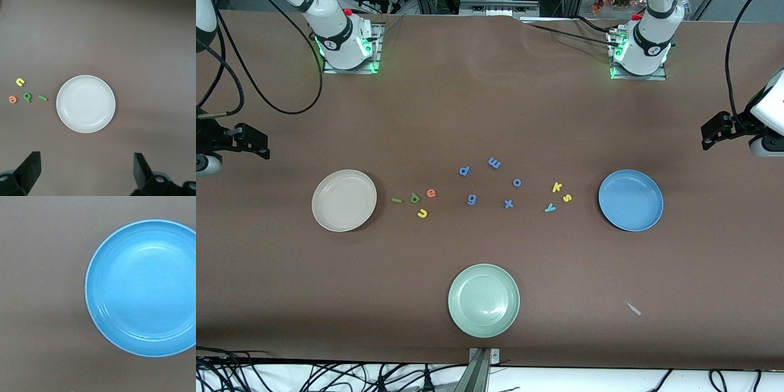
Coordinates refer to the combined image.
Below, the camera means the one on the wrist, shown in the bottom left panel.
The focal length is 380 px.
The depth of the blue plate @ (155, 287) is 54.7 centimetres.
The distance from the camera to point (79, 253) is 55.3 centimetres.
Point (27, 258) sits 55.9 centimetres from the camera.
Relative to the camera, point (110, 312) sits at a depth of 55.5 centimetres.
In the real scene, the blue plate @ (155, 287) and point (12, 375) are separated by 25.7 centimetres, point to point.
